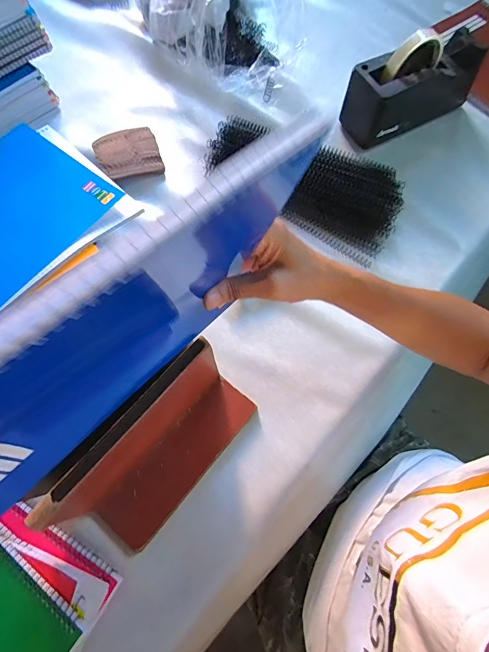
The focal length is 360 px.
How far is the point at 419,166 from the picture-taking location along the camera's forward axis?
0.567 m

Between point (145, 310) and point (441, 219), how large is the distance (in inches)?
18.92

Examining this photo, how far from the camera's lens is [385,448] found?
0.544 meters

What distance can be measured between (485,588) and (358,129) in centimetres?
59.4

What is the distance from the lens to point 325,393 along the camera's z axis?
0.452 m

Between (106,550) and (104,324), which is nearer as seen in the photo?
(104,324)

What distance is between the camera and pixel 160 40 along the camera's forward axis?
623 mm

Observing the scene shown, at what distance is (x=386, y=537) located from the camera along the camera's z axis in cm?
29.6

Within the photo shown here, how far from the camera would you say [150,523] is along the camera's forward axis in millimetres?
395

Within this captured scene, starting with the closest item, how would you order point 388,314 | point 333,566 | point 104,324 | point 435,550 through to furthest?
1. point 435,550
2. point 104,324
3. point 388,314
4. point 333,566

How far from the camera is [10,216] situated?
47.8 cm

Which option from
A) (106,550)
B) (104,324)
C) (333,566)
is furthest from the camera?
(333,566)

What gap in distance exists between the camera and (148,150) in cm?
55.4

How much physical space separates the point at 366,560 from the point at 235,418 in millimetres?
190

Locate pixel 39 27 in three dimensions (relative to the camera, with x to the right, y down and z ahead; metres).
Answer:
(-0.305, -0.444, 0.537)

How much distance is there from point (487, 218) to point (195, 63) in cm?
51.2

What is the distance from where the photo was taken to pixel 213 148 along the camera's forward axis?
55.5 centimetres

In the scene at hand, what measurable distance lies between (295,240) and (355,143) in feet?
1.370

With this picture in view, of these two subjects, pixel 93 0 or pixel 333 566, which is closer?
pixel 333 566

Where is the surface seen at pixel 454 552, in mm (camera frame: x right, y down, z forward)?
(139, 151, 240)

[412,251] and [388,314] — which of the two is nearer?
[388,314]

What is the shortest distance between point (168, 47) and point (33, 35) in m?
0.208

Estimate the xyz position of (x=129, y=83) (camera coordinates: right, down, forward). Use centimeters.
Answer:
(-20.3, -42.6, 63.6)
